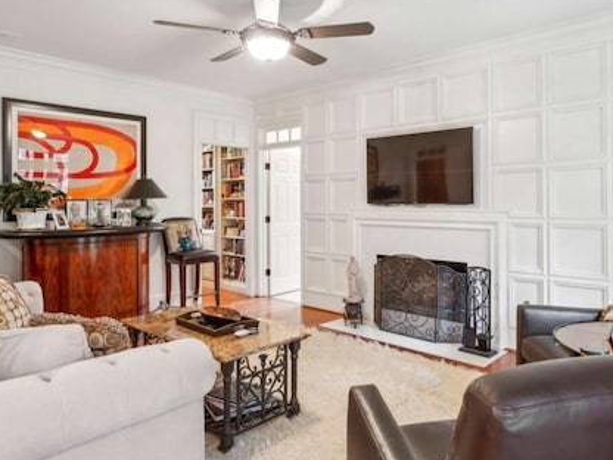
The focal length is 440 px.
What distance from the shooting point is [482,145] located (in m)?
3.81

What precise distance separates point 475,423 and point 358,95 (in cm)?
436

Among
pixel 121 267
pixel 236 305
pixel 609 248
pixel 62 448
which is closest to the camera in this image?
pixel 62 448

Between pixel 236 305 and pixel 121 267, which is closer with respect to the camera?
pixel 121 267

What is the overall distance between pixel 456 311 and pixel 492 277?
48 centimetres

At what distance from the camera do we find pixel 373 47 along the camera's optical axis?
3843mm

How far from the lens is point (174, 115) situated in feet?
17.5

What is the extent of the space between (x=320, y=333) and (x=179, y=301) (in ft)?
6.45

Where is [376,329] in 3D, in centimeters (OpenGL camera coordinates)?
(73, -101, -448)

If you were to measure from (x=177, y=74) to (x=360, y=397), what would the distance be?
436cm

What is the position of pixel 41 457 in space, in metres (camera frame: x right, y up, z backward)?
(-0.76, -0.65, -1.36)

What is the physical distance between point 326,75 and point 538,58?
2.17 m

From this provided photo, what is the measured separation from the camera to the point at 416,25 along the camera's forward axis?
10.9ft

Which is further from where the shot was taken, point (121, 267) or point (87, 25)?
point (121, 267)

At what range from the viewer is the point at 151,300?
5163mm

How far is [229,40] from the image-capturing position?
380 cm

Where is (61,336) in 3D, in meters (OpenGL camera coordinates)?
(-0.84, -0.37, -1.61)

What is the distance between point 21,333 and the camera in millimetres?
1544

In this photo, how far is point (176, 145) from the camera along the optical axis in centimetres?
535

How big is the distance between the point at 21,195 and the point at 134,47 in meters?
1.61

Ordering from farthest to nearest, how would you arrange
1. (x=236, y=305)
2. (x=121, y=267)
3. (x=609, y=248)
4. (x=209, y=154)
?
(x=209, y=154) > (x=236, y=305) > (x=121, y=267) > (x=609, y=248)

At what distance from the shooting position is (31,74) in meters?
4.31
